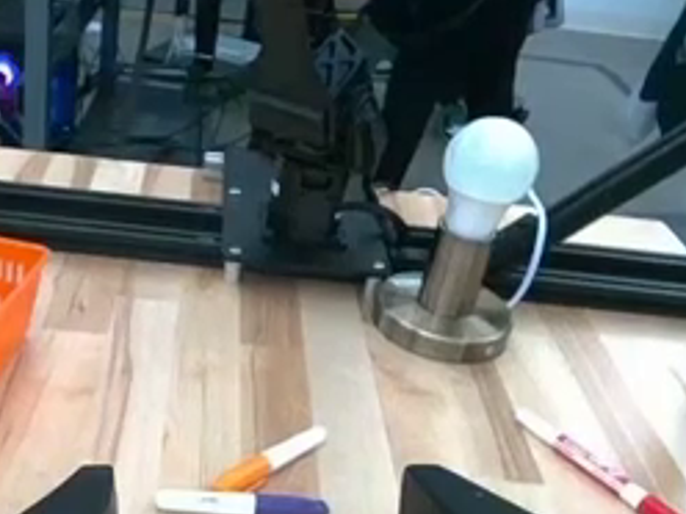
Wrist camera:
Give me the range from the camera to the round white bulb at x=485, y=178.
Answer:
23.3 in
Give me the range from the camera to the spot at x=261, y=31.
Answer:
22.8 in
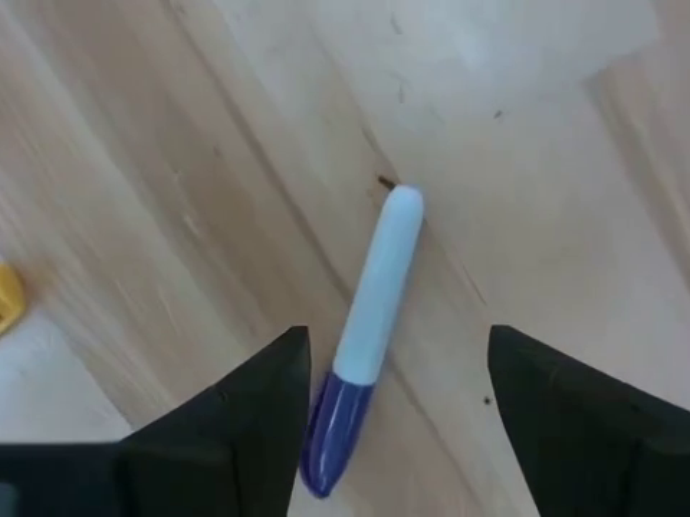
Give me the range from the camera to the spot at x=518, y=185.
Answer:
4.6 in
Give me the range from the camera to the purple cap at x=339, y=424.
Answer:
4.8 in
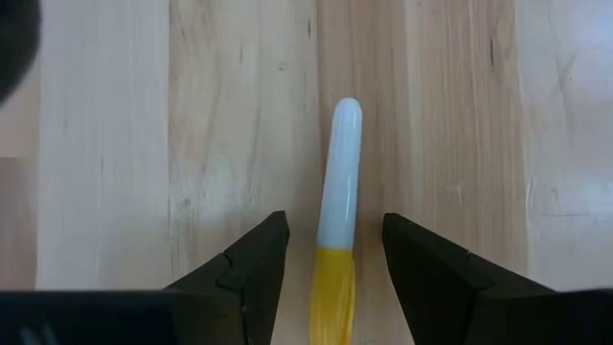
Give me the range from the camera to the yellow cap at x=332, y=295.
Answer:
3.9 in
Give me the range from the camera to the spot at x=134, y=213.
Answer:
4.1 in
